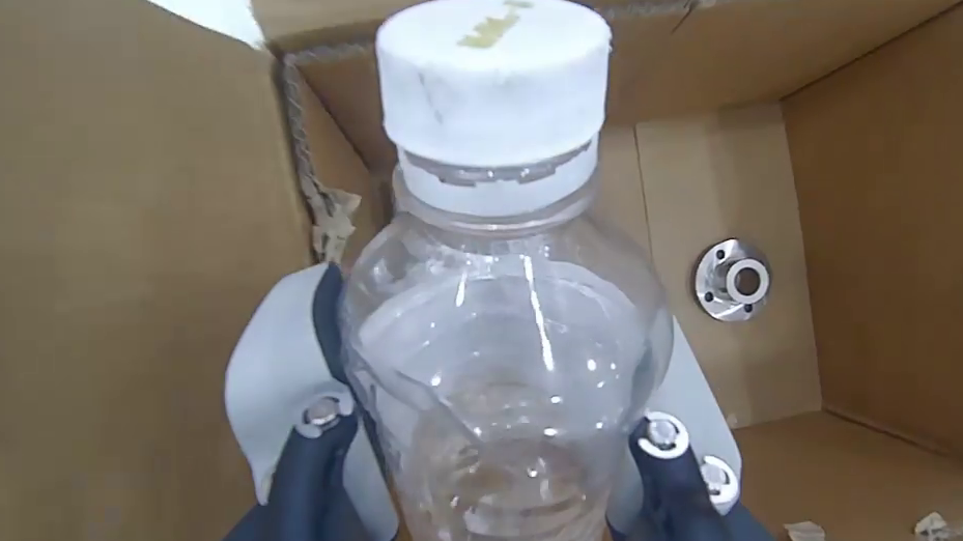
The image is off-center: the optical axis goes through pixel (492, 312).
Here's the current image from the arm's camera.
With axes x right, y down, z forward, give the vector in centimetres that goes from the camera to the small metal flange.

(16.5, -2.4, 34.9)

